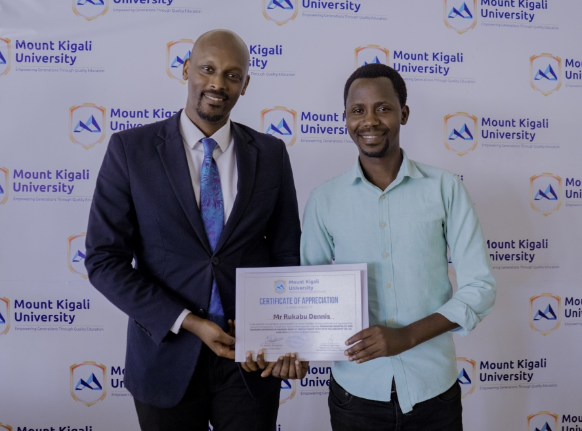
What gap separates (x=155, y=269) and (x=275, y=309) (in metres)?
0.41

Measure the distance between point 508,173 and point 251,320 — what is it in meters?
1.89

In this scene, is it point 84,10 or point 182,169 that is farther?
point 84,10

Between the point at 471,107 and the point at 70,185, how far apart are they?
7.41 ft

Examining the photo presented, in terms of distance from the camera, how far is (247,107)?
2551mm

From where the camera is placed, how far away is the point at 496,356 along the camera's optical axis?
2.61 m

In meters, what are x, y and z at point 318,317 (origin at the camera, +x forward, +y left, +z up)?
(1.45, -0.09, -0.32)

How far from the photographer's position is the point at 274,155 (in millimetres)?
1687

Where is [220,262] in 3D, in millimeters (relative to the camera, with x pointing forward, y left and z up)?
(1475, 222, -150)

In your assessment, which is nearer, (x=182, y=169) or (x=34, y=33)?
(x=182, y=169)

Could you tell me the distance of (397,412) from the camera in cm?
140

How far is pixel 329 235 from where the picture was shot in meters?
1.62

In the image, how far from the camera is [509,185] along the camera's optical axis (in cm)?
261

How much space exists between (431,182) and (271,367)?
2.60ft

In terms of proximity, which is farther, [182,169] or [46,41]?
[46,41]

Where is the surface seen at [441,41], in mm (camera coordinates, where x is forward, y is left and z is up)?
(2598, -845, 976)

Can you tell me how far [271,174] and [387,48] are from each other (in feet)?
4.49

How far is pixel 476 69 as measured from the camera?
8.57ft

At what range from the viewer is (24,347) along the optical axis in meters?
2.53

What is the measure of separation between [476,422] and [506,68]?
2.04m

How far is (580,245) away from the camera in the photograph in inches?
104
